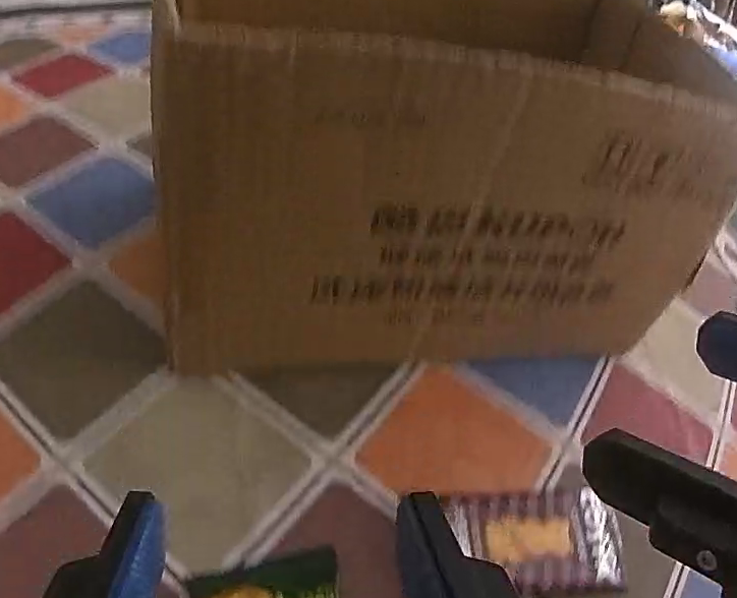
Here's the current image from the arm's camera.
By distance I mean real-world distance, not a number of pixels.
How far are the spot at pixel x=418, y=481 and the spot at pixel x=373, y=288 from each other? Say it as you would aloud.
eight centimetres
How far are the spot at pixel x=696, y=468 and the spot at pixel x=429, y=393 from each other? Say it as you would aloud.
seventeen centimetres
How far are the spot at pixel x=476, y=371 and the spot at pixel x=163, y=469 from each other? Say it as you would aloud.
fourteen centimetres
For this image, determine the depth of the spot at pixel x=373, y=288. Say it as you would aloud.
twenty-three centimetres
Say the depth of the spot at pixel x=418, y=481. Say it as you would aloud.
twenty-four centimetres
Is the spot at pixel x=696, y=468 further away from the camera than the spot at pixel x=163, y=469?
no
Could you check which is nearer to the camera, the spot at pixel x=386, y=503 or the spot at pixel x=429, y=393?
the spot at pixel x=386, y=503
